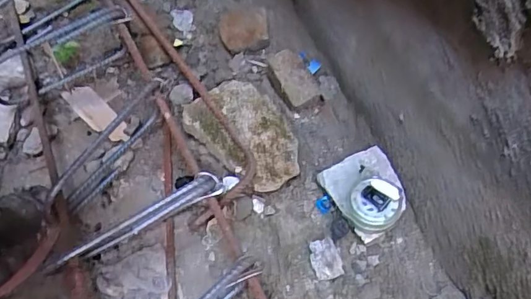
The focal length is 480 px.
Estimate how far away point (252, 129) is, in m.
0.628
